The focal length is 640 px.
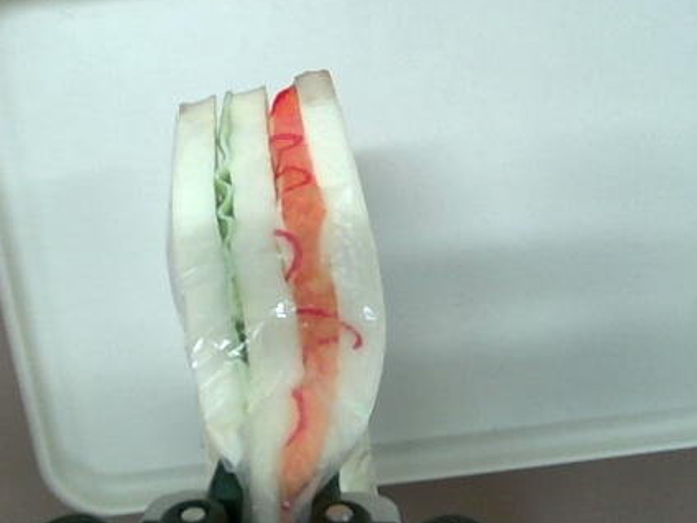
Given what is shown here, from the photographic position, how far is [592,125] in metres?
0.314

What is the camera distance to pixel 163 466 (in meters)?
0.341

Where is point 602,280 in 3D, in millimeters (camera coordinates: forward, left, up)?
(330, -130, -10)

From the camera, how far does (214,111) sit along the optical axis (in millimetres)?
168

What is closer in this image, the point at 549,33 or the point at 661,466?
the point at 549,33

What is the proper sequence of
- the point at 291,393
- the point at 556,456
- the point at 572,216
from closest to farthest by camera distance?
the point at 291,393 → the point at 572,216 → the point at 556,456

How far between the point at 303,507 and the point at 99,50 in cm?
25.3

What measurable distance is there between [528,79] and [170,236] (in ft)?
0.727

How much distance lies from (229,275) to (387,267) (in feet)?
0.633

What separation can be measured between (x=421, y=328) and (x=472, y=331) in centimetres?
2.7

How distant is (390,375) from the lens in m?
0.335

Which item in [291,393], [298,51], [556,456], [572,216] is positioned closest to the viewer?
[291,393]

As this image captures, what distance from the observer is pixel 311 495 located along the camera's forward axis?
12.1cm

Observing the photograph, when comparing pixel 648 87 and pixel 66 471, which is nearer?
pixel 648 87

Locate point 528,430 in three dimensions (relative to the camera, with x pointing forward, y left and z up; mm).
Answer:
(345, -97, -91)

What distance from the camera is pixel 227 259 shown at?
136mm

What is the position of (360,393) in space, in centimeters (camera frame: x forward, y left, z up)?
(13.1, -0.2, -2.7)

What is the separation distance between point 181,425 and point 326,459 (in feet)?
0.760

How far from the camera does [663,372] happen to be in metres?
0.343

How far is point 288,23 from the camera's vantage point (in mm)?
297

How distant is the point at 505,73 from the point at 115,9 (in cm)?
18.6

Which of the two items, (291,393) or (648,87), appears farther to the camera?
(648,87)

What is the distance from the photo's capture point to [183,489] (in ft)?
1.126
